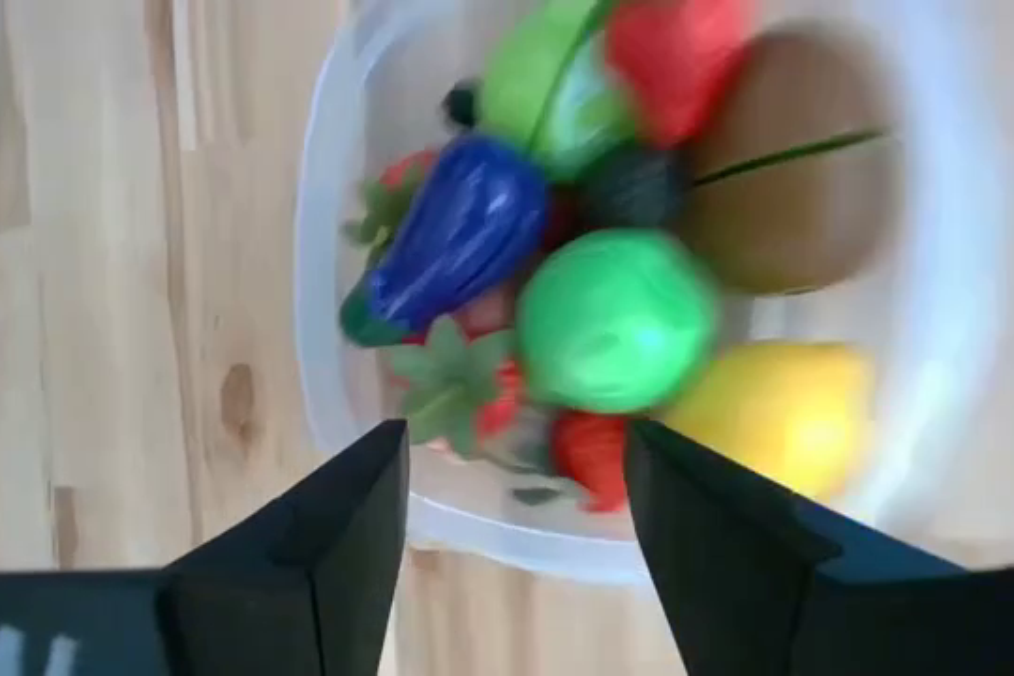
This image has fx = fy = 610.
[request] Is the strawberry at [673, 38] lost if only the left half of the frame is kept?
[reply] yes
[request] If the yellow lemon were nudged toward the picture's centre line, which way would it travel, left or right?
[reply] left
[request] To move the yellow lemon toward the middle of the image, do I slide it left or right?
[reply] left
